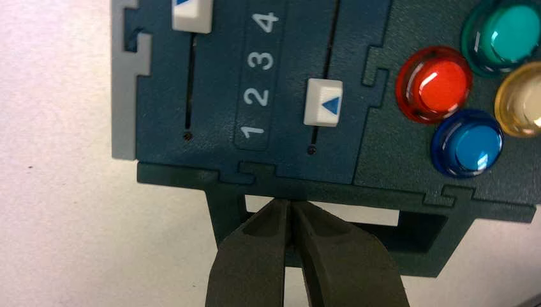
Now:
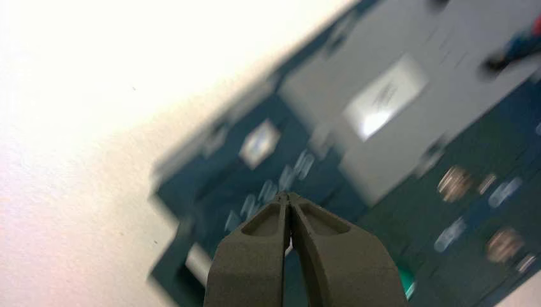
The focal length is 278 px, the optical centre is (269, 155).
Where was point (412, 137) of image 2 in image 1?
out of view
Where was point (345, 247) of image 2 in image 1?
on the gripper
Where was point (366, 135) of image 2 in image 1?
out of view
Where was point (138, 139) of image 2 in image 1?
out of view
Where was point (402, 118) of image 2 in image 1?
out of view
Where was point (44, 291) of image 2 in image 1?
out of view
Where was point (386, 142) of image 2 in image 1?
out of view
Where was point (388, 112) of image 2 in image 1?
out of view
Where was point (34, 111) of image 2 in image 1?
out of view
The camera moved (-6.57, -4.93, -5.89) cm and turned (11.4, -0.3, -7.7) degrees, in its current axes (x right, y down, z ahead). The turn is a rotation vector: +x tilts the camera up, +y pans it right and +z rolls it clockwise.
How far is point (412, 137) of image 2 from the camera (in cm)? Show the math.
In image 1: out of view, so can't triangulate
Depth by eye ≈ 16.9 cm
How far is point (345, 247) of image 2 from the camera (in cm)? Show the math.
In image 1: it moves with the camera, so can't triangulate
Depth by eye ≈ 7.9 cm
